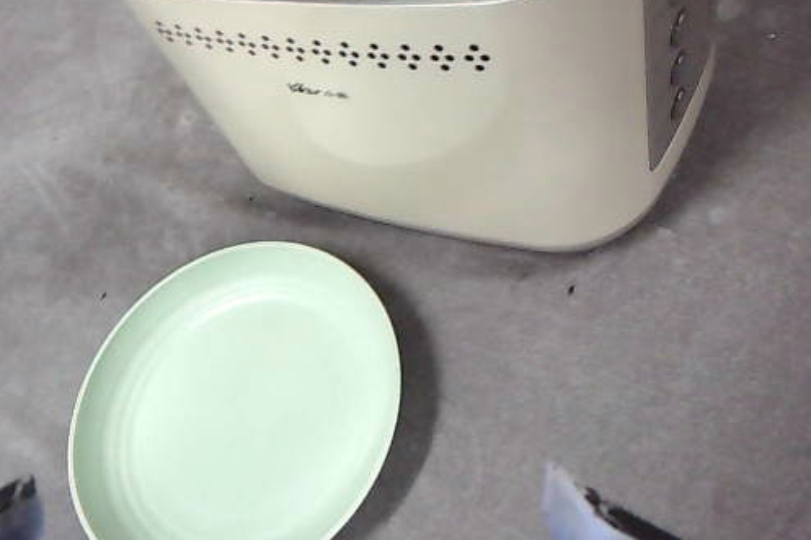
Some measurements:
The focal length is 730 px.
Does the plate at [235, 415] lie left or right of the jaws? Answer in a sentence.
Compared with the jaws, the plate at [235, 415] is off to the left.

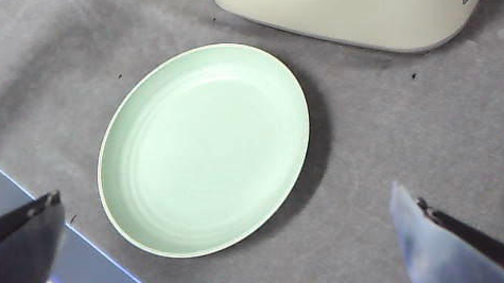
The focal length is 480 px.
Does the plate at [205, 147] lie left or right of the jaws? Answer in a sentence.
Compared with the jaws, the plate at [205, 147] is off to the left.

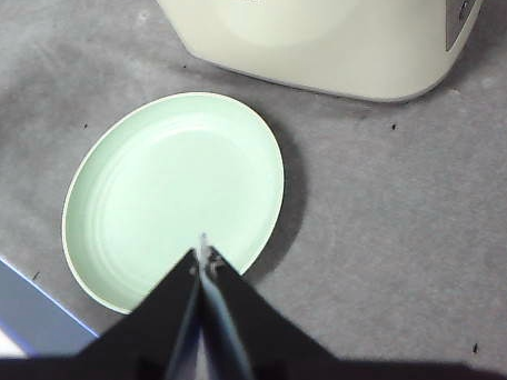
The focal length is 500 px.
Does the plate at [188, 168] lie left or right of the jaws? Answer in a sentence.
Compared with the jaws, the plate at [188, 168] is off to the left.

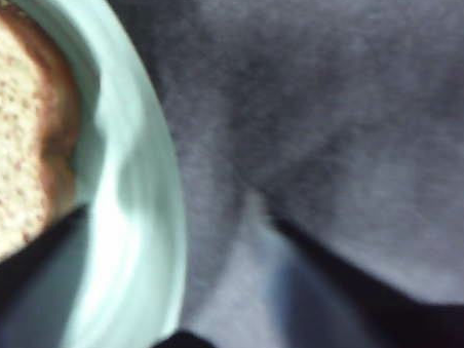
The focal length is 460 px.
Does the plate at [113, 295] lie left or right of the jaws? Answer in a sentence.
Compared with the jaws, the plate at [113, 295] is off to the left.

